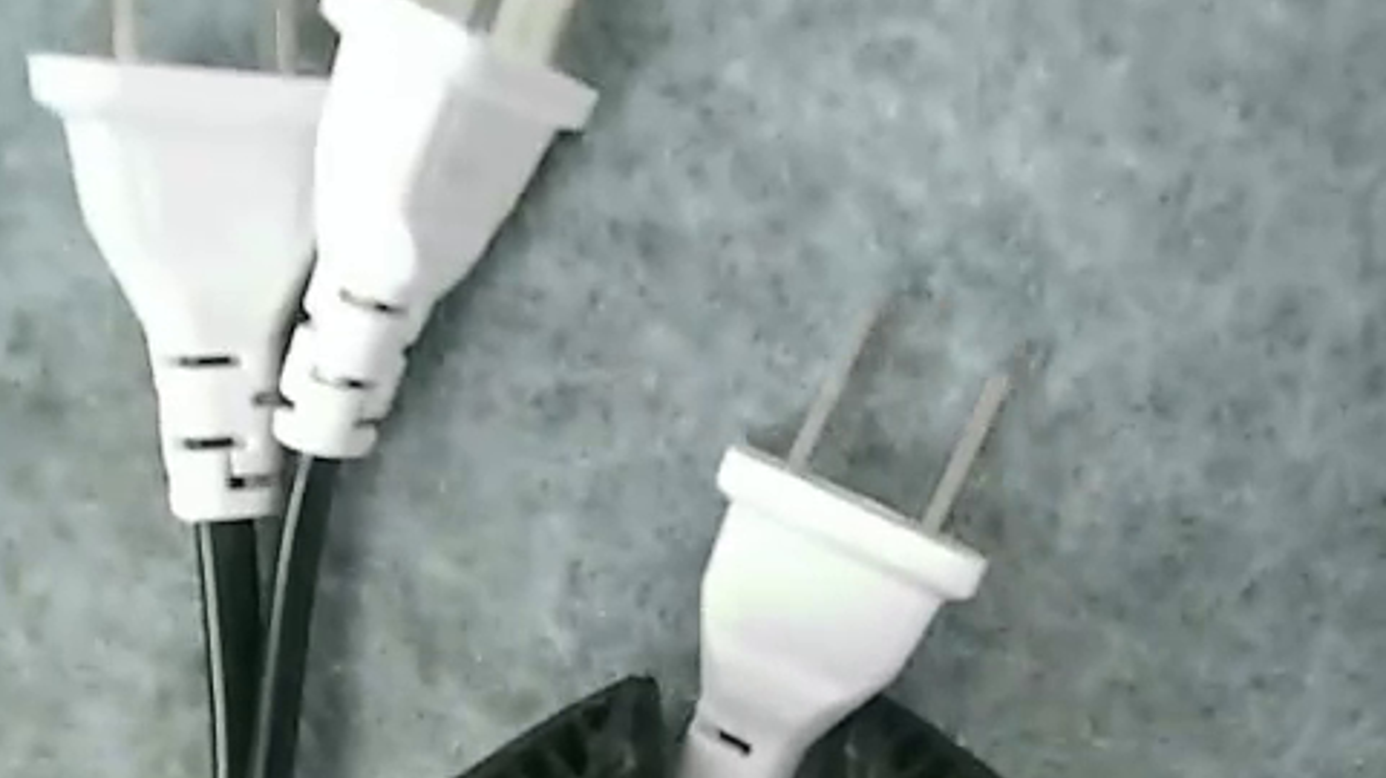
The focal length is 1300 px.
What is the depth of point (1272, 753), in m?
0.128
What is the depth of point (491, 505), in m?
0.127
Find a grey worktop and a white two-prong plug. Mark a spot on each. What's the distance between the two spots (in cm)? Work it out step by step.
Grey worktop: pixel (1321, 171), depth ≈ 12.5 cm
White two-prong plug: pixel (831, 586), depth ≈ 11.4 cm
Difference across the image ≈ 6.1 cm
Depth difference = 12.5 - 11.4 = 1.1 cm
Total distance = sqrt(difference across the image^2 + depth difference^2) = sqrt(6.1^2 + 1.1^2) = 6.2 cm
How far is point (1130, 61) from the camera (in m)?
0.124
